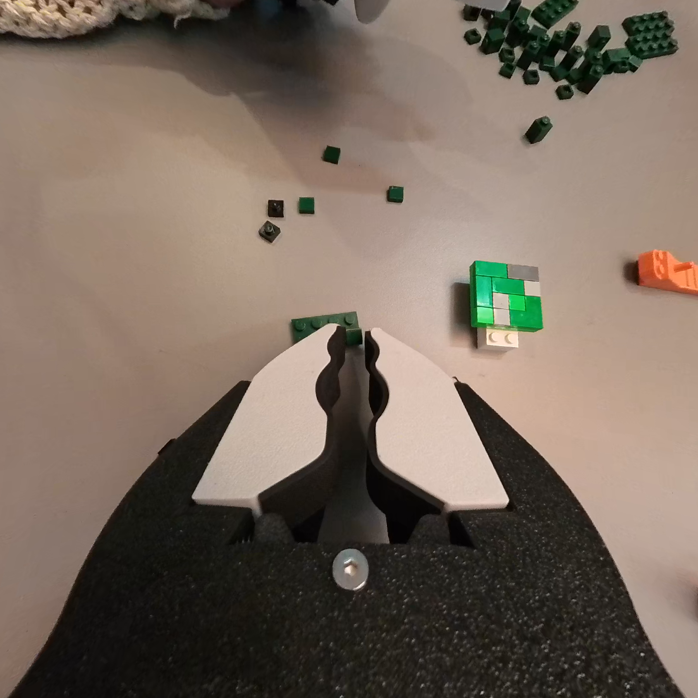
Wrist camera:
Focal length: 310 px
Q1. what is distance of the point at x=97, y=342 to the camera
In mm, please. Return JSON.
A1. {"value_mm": 146}

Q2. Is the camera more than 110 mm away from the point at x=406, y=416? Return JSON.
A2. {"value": false}

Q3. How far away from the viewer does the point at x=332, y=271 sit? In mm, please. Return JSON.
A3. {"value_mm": 162}

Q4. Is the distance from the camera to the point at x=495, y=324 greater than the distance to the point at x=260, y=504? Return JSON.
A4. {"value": true}

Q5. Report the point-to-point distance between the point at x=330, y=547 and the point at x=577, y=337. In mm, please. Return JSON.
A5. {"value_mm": 171}

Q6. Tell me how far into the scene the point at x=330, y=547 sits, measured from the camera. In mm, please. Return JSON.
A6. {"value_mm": 51}

